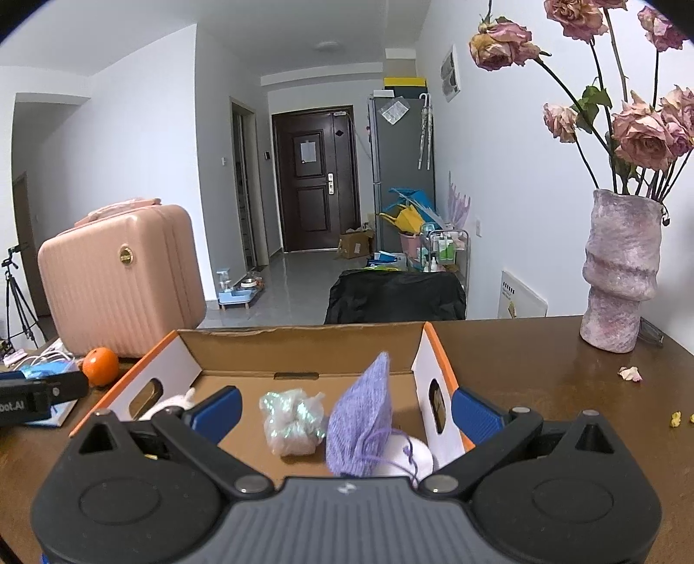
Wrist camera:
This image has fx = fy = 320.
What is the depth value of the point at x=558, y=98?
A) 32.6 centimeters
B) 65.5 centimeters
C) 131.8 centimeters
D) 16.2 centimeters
B)
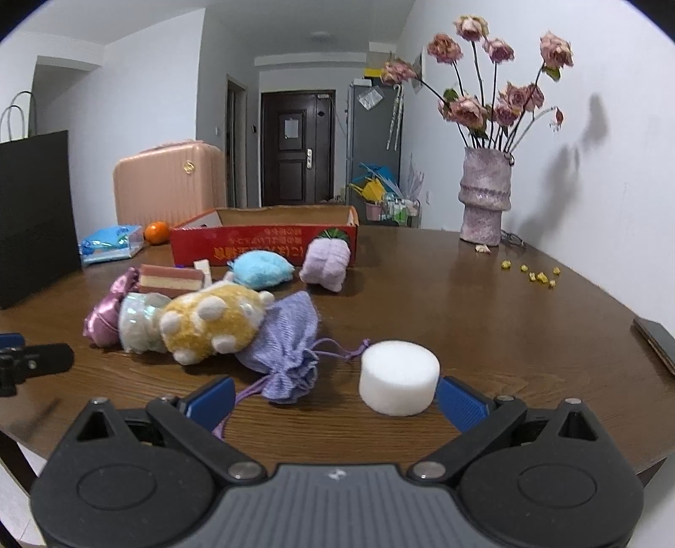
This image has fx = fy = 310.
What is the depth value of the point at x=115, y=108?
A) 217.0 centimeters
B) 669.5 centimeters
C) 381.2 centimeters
A)
